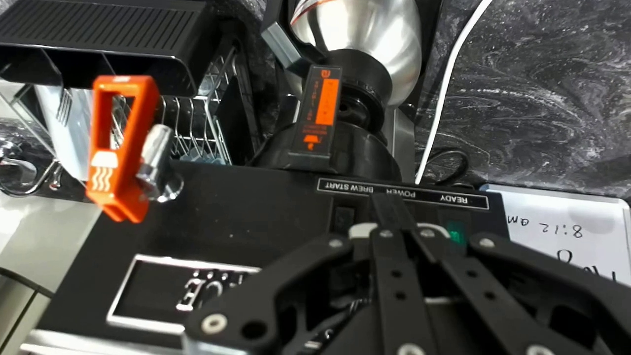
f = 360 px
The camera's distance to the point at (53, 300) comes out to 7 inches.
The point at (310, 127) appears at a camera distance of 8 inches.
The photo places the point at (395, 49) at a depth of 15 inches.
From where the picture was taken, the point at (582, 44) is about 19 inches away.
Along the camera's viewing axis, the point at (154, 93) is 6 inches out.
